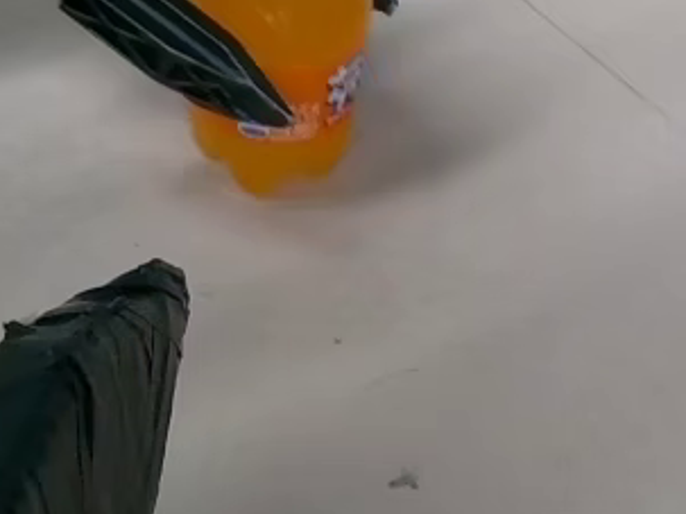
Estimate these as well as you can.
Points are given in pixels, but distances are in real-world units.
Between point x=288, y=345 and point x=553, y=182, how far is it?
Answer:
approx 12.6 cm
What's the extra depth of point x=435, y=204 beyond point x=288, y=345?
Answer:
Depth difference is 4.4 cm.
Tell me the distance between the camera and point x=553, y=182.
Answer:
Estimated at 33.8 cm.
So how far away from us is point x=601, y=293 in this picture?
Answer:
Roughly 30.6 cm.
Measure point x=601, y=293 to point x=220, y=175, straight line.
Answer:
Roughly 13.8 cm.
